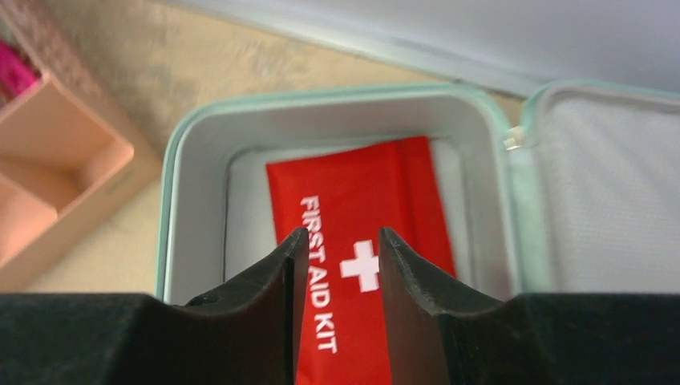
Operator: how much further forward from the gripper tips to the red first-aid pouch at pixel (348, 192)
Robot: Roughly 3.7 inches.
